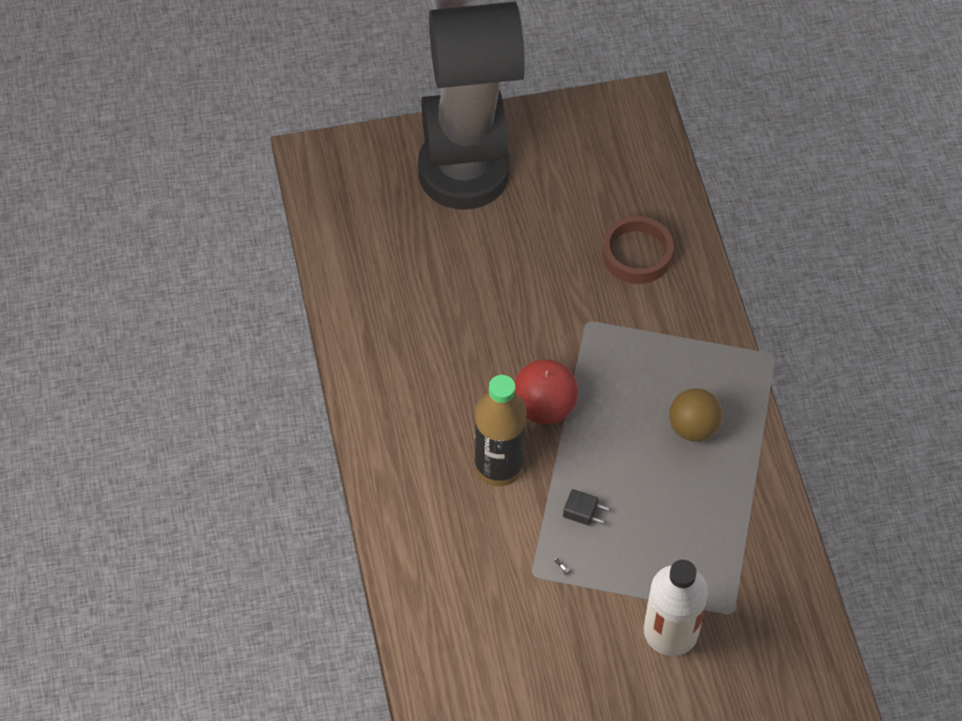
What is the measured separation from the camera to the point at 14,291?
3.69 metres

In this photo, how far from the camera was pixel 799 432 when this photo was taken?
3.56m

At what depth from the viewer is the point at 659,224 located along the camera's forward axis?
113.01 inches

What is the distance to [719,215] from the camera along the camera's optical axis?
378.5 cm

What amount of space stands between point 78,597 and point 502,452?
1.04m

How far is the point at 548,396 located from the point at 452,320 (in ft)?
0.68

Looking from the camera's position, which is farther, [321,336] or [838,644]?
[321,336]

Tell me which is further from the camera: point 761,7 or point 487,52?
point 761,7

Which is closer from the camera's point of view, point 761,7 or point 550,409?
point 550,409

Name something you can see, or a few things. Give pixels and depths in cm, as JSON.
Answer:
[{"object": "bottle", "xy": [675, 608], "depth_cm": 247.5}]

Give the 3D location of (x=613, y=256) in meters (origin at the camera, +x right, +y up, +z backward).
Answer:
(0.173, 0.135, -2.843)

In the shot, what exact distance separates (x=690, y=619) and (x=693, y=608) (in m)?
0.02

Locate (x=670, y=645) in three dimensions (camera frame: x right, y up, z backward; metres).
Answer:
(0.221, -0.334, -2.548)

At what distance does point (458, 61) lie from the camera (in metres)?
2.52

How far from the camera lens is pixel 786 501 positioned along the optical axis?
2683 mm

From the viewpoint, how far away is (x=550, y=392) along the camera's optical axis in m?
2.68

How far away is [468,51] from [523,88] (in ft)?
4.66

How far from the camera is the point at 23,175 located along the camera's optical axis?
3813 millimetres
